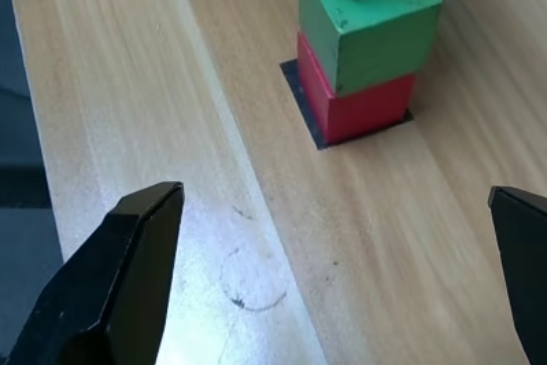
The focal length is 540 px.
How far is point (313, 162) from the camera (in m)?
0.251
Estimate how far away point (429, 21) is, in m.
0.199
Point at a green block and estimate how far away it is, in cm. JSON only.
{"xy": [370, 29], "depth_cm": 19.2}
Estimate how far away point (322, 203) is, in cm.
24.1
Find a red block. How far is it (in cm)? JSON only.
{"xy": [376, 107], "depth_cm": 23.9}
